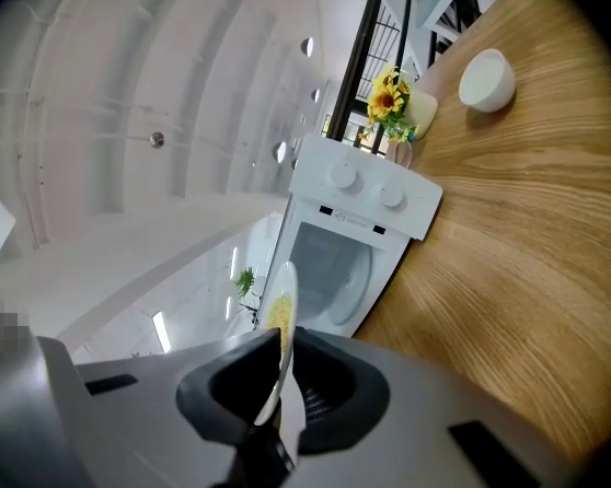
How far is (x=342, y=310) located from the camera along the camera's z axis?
1.321 ft

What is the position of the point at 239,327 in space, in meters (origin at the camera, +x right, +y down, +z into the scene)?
(-2.300, 2.973, 5.142)

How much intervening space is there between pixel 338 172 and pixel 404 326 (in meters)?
0.27

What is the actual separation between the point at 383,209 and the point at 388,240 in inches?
2.85

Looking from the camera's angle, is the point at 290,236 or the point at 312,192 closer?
the point at 312,192

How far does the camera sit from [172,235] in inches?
65.88

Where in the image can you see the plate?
[283, 312]

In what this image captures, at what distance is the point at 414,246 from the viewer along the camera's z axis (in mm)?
295

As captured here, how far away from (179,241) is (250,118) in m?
3.92

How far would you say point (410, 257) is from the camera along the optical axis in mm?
299

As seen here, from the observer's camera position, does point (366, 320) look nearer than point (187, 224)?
Yes

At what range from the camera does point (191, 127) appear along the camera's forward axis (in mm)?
2296

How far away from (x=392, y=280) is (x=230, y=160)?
14.801ft

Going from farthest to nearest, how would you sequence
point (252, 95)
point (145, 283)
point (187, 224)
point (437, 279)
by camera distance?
point (252, 95)
point (187, 224)
point (145, 283)
point (437, 279)

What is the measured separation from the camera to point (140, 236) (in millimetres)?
1364

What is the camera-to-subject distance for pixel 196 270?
3.45 m

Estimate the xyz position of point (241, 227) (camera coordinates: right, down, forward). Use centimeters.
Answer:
(-122.2, -33.0, 299.7)

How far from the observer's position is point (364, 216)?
0.26m
